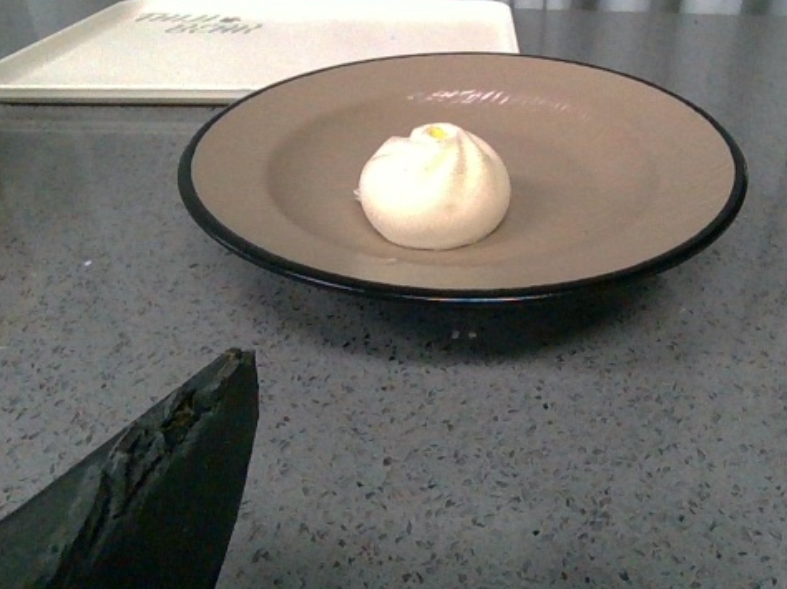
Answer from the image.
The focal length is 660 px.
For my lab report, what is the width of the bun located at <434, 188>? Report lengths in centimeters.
5.5 centimeters

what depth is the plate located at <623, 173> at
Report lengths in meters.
0.295 meters

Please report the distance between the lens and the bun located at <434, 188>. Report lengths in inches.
9.2 inches

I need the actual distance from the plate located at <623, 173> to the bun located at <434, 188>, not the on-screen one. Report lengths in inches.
4.1 inches

